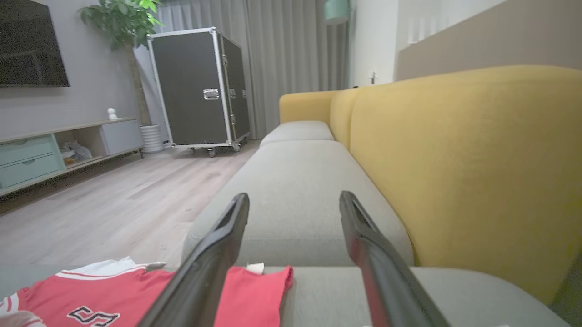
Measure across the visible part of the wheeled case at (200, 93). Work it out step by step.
Real size ≈ 119.3 cm
Opposite edges: (192, 29), (207, 148)
Size in the image = √((207 − 192)² + (148 − 29)²) = 120 px
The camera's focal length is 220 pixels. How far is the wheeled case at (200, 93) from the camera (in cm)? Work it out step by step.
Distance = focal length × real size / size in the image = 220 × 119.3 / 120 = 218.7 cm
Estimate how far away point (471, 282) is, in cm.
34.0
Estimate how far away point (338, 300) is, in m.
0.301
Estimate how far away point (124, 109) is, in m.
2.868
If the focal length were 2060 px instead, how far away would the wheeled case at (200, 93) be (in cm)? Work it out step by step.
Distance = focal length × real size / size in the image = 2060 × 119.3 / 120 = 2048.0 cm
